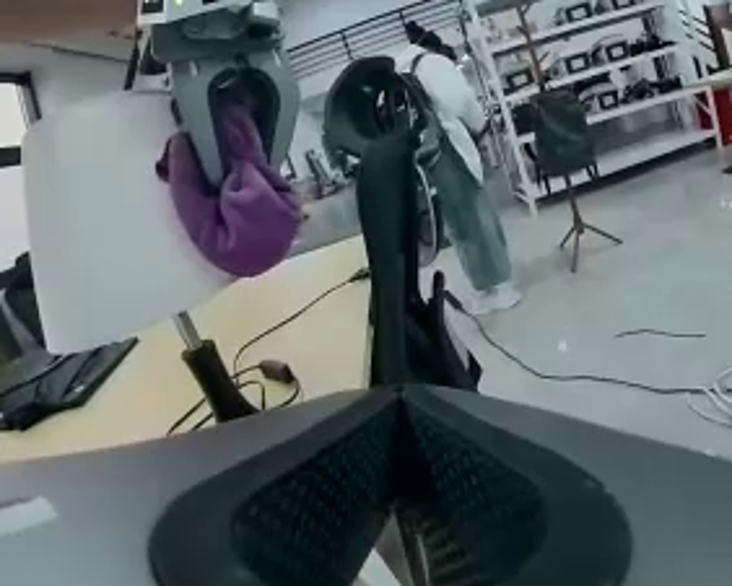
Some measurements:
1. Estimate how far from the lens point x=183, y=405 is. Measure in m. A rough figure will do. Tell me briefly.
It's about 0.6 m away.
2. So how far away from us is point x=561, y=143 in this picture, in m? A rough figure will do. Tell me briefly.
Approximately 1.7 m.
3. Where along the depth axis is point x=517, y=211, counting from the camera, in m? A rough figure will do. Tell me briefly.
That's 3.2 m.
